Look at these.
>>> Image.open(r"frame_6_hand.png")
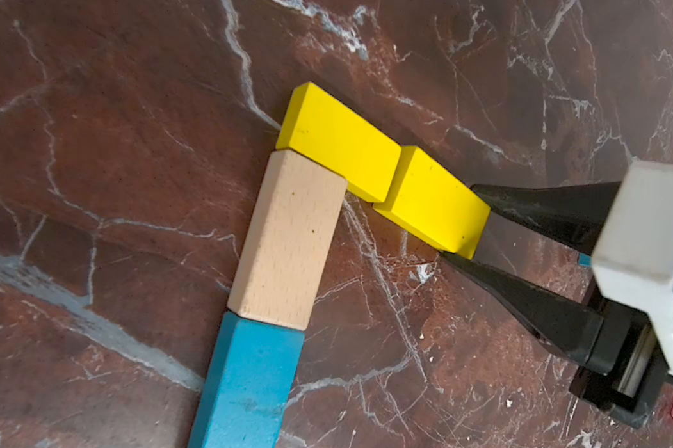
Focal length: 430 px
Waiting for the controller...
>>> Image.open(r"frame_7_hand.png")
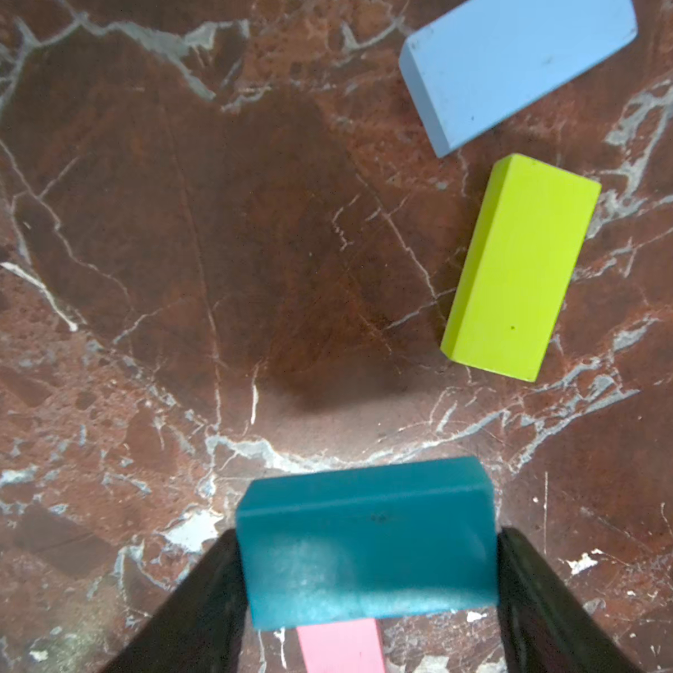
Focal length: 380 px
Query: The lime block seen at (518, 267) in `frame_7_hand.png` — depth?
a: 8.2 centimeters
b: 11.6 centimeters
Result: b
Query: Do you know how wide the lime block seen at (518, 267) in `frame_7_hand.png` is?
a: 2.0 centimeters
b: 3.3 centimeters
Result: b
